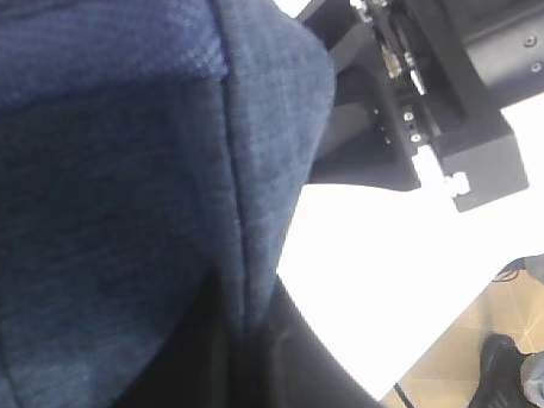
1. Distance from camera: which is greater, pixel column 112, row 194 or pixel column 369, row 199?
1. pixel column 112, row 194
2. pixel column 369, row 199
2.
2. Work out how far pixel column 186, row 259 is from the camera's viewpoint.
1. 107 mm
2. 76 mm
1.
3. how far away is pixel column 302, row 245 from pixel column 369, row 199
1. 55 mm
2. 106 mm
1.
